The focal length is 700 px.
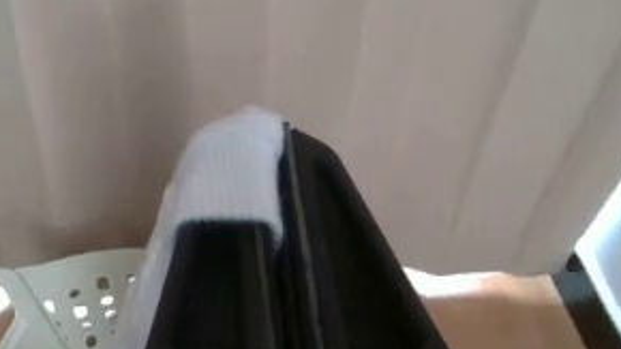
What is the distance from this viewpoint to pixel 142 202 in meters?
0.962

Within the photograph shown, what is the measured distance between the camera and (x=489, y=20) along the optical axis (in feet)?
2.572

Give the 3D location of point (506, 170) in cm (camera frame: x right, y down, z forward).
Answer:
(26.0, -0.5, 98.9)

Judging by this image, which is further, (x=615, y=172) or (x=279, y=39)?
(x=615, y=172)

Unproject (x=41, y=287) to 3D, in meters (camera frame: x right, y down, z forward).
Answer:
(-0.302, 0.128, 0.749)

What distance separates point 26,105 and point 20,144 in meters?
0.080

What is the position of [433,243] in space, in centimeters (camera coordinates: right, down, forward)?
(18.4, 10.7, 111.3)

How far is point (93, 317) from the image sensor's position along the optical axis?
82.7 centimetres

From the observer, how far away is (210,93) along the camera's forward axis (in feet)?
2.628

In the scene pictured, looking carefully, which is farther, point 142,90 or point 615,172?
point 615,172

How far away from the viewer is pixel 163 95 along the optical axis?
2.629 ft

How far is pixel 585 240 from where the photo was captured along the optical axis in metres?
1.149

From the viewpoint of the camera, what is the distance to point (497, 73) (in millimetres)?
849

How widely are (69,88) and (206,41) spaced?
0.554ft

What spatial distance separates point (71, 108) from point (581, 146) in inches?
25.84

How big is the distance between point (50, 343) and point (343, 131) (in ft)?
1.442

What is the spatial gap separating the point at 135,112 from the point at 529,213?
0.598m

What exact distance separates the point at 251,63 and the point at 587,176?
51.9 centimetres

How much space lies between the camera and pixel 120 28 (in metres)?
0.737

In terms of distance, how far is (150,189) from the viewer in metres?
0.956
